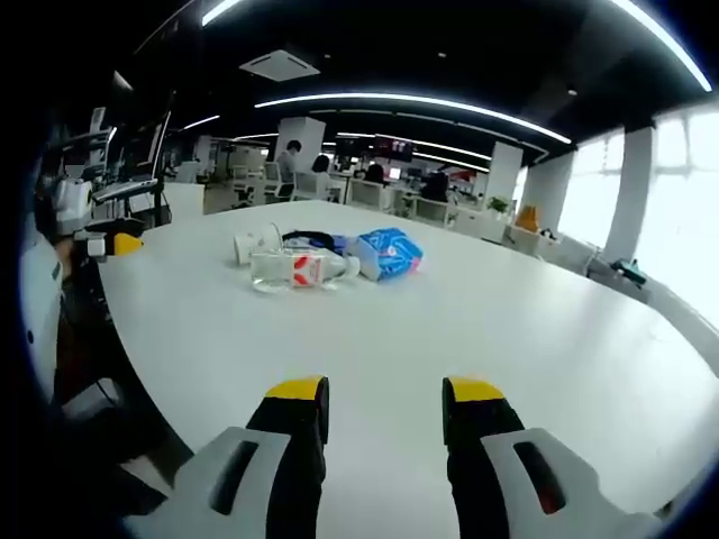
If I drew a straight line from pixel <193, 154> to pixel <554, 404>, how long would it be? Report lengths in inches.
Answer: Approx. 259.7 inches
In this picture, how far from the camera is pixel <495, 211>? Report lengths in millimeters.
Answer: Approx. 3576 millimeters
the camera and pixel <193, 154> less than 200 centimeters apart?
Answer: No
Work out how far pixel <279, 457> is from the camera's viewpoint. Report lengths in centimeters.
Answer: Approx. 4.8 centimeters
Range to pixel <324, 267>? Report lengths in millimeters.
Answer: Approx. 372 millimeters
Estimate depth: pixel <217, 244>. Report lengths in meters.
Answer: Approx. 0.476 meters
